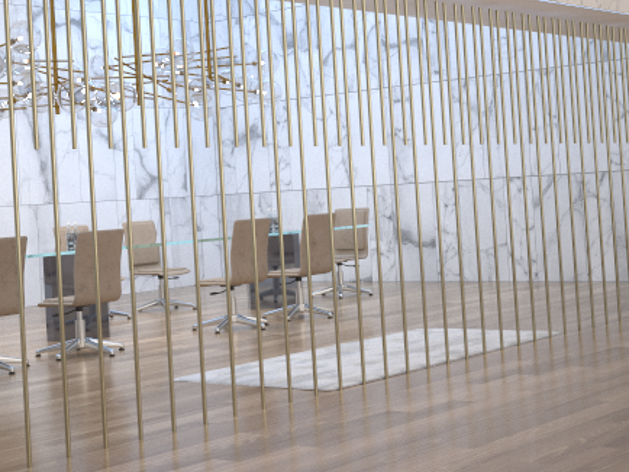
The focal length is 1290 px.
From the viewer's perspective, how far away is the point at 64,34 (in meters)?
16.2

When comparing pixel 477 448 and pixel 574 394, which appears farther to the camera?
pixel 574 394

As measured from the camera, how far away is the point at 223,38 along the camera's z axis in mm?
18220

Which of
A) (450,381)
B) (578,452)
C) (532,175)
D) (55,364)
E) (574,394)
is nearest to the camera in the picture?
(578,452)

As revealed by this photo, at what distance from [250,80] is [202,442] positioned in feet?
22.3

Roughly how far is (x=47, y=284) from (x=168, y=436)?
5226 mm

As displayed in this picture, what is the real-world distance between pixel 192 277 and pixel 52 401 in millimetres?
10153

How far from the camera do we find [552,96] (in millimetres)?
15178

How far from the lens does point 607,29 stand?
10868 mm

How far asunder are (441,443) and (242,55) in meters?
2.47

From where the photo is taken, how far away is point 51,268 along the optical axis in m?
11.4

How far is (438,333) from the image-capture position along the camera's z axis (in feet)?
34.3

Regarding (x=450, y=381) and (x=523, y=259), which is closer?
(x=450, y=381)

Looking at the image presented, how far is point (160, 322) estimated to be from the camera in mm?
12778

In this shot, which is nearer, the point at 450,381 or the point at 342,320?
the point at 450,381

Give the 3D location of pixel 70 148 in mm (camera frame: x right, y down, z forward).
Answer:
(-3130, -1120, 16273)

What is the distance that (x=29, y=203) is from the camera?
1573 centimetres

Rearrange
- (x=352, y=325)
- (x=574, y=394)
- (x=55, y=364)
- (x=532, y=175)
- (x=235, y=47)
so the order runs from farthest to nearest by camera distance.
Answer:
(x=235, y=47), (x=532, y=175), (x=352, y=325), (x=55, y=364), (x=574, y=394)

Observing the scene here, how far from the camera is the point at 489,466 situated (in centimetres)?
552

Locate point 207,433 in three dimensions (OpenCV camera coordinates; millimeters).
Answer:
(-543, 999, 6566)

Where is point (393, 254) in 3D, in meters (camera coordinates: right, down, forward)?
(1.00, 0.23, 16.69)

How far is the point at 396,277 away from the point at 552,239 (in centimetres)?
227

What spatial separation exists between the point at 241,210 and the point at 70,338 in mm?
6984
